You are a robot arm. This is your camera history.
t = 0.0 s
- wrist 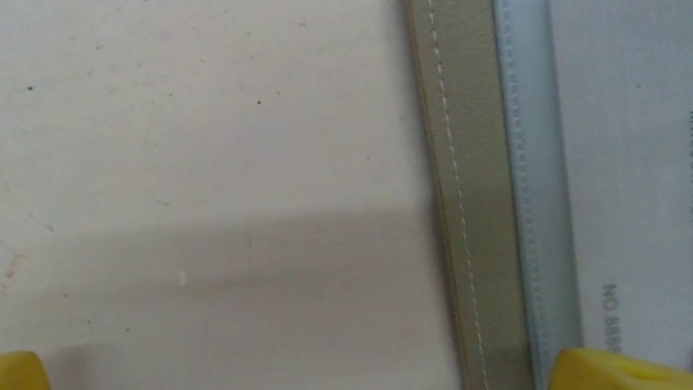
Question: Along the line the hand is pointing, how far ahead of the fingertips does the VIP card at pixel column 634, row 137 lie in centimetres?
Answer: 1.5 cm

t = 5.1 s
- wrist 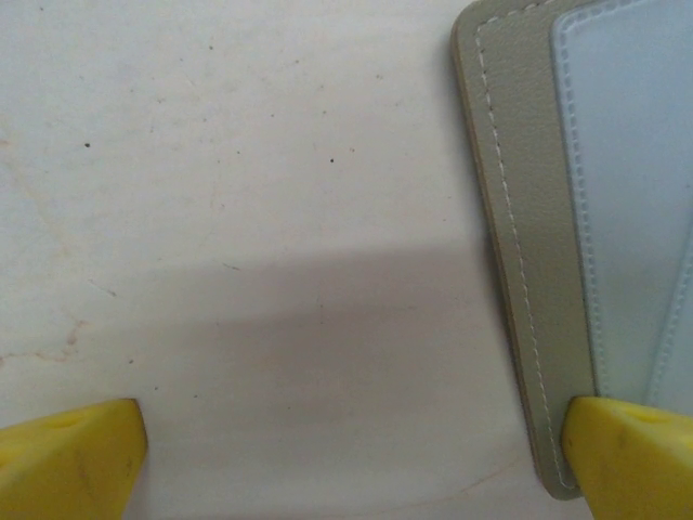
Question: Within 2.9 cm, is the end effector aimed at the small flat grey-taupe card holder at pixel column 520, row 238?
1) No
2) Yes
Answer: 1

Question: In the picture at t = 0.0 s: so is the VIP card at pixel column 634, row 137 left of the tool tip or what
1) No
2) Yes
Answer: 1

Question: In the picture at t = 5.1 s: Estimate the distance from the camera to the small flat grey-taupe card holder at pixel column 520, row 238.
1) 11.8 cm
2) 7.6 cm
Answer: 2

